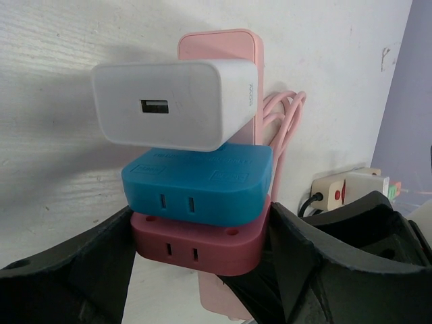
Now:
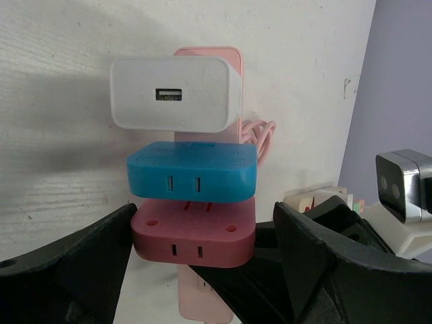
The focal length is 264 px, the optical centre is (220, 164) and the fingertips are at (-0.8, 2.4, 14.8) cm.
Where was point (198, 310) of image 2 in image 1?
[219, 304]
